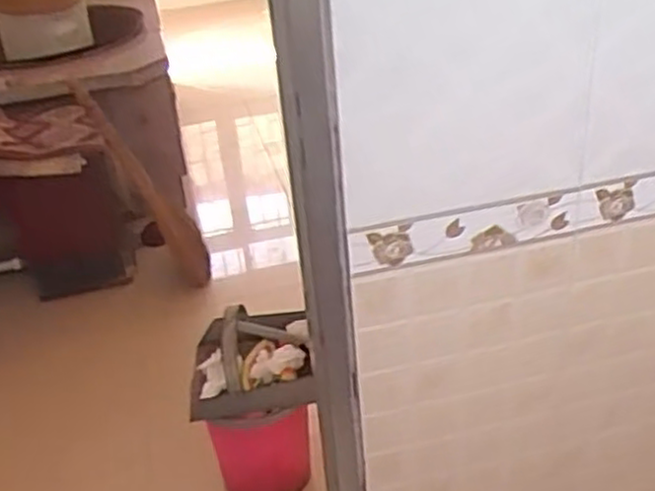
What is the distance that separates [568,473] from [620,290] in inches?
14.13

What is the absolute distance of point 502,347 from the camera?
105.2cm

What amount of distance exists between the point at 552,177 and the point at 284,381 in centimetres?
76.2

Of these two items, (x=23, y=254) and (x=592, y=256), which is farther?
(x=23, y=254)

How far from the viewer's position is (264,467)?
1698 millimetres

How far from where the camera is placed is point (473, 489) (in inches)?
47.17

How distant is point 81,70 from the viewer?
263.6 centimetres

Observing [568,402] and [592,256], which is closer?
[592,256]

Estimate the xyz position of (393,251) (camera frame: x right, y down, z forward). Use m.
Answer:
(0.080, 0.008, 0.934)

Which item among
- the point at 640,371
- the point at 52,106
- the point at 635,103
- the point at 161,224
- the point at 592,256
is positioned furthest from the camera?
the point at 161,224

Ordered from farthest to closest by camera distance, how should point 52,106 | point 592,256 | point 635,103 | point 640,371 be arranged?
point 52,106, point 640,371, point 592,256, point 635,103

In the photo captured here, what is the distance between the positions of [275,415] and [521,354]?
0.70 metres

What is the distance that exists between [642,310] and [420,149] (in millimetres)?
388

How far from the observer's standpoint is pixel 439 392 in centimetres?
107.3

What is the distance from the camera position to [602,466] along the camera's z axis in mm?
1241

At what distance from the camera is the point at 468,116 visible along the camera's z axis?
1030 millimetres

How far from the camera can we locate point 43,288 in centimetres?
268.8

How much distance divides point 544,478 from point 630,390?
0.20 m

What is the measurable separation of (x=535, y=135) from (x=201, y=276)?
174.5 cm

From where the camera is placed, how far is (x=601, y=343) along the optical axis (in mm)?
1087

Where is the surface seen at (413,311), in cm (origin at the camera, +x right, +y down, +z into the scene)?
(11.3, 8.6, 99.6)

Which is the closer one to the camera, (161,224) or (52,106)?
(52,106)

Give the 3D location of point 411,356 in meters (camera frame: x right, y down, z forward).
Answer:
(0.114, 0.150, 1.033)
